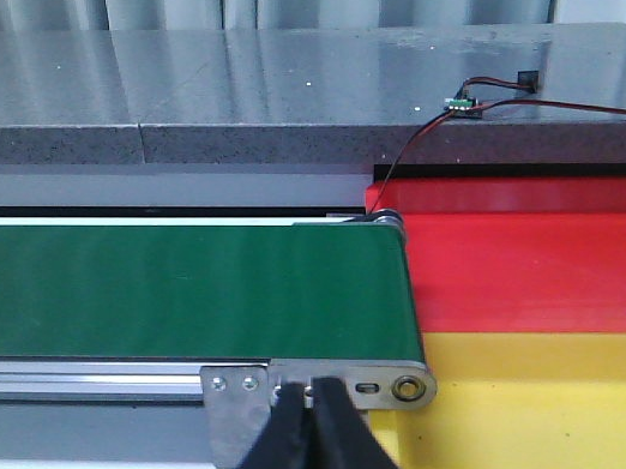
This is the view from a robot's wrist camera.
**Question:** Given the gripper's current pointing direction, how far ahead of the fingertips is the yellow tray seen at [564, 449]? Answer in m. No need to be exact. Number only.
**Answer:** 0.16

**Question:** Give the lateral move that would center the gripper on the yellow tray seen at [564, 449]. Answer in m. No need to be exact. Number only. Use signs: + is right.
**Answer:** 0.13

